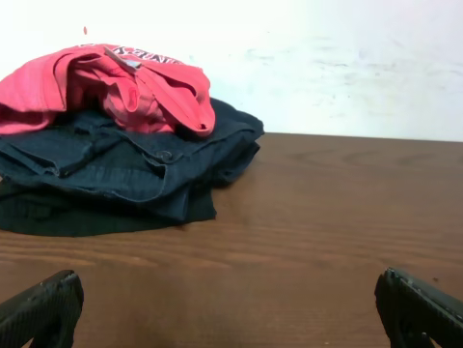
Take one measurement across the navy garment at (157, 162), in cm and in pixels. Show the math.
True span ~ 29.4 cm
Edge pixels: (3, 176), (252, 155)
Span in pixels = sqrt((252 - 3)**2 + (176 - 155)**2) = 250 px
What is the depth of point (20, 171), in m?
0.301
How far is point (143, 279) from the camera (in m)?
0.300
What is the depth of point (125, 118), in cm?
31.3
